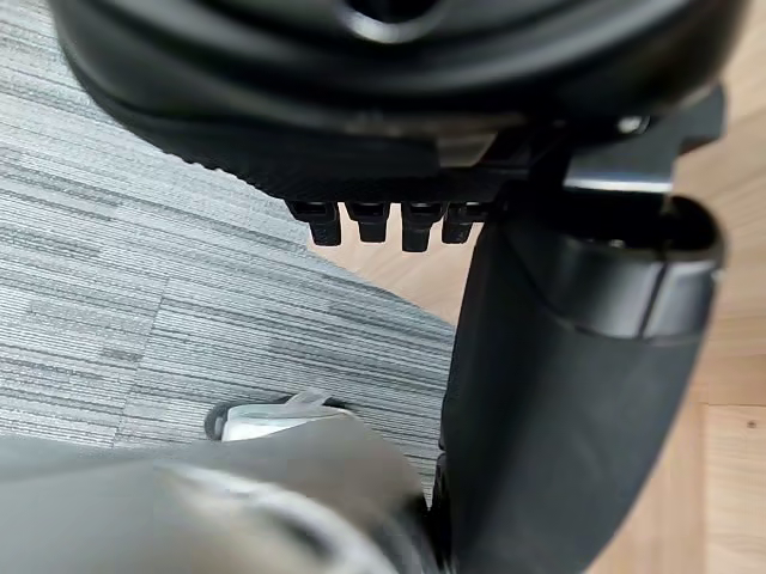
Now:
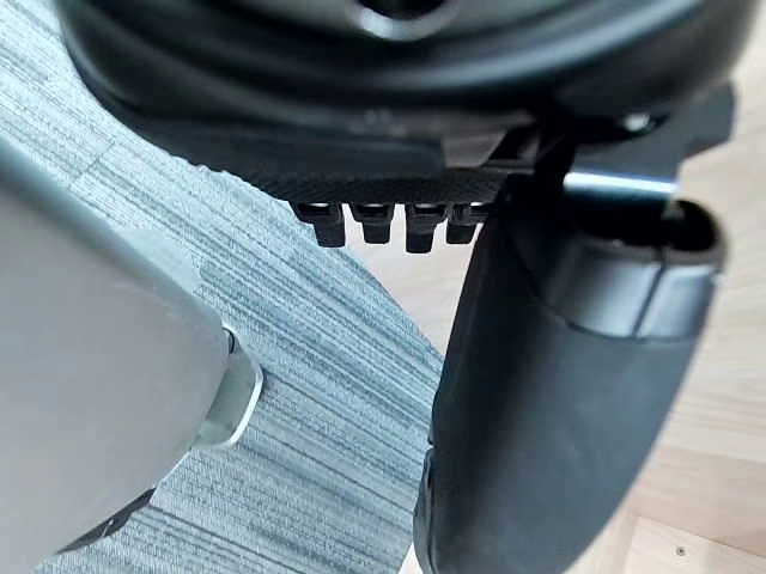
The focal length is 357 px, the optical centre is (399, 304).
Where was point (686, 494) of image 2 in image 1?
[725, 382]
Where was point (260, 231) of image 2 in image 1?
[298, 297]
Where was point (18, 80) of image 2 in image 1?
[76, 263]
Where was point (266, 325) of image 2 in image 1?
[333, 368]
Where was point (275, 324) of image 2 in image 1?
[339, 364]
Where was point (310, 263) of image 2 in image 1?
[346, 305]
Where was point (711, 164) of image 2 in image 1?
hidden
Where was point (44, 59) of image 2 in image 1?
[86, 237]
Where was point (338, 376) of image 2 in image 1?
[403, 385]
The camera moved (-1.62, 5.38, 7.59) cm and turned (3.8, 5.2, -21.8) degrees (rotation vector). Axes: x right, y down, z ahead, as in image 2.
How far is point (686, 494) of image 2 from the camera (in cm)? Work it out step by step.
In image 1: (725, 382)
Lens distortion: small
Corrected for the turn = (725, 382) rotated by (-3.8, -5.2, 21.8) degrees = (625, 506)
Shift in x = 625 - 686 = -61 px
Pixels from centre = 625 - 399 = 226 px
Depth = (focal length * move right - pixels from centre * move ahead) / shift = (357 * (-1.62) - 226 * 7.59) / (-61) = (-578.34 - 1715.34) / (-61) = -2293.68 / (-61) = 37.6 cm
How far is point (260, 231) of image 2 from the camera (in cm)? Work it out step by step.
In image 1: (298, 297)
Lens distortion: small
Corrected for the turn = (298, 297) rotated by (-3.8, -5.2, 21.8) degrees = (269, 276)
Shift in y = 276 - 231 = 45 px
Pixels from centre = 276 - 304 = -28 px
Depth = (focal length * move down - pixels from centre * move ahead) / shift = (357 * 5.38 - (-28) * 7.59) / 45 = (1920.66 - (-212.52)) / 45 = 2133.18 / 45 = 47.4 cm
